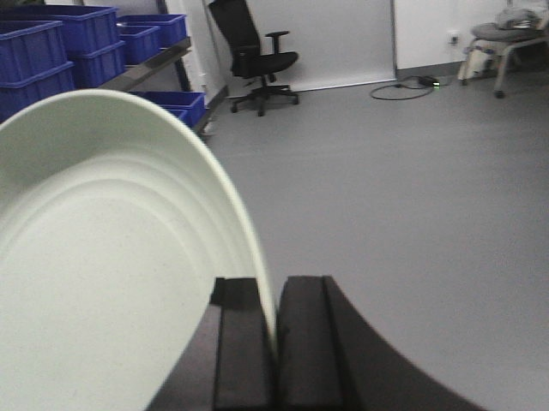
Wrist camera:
The depth at the point at (x=312, y=288) is 104 millimetres.
The range from the camera to the green plate at (x=104, y=258) is 163 millimetres.
The photo places the point at (x=381, y=161) at a depth of 2431 millimetres.
The depth at the point at (x=134, y=382) is 154 millimetres.
Looking through the camera, the point at (x=298, y=194) is about 2217 millimetres away.
Measured from the camera, the point at (x=363, y=266) is 1660 millimetres away.
The point at (x=431, y=25) is at a depth of 3410 millimetres.
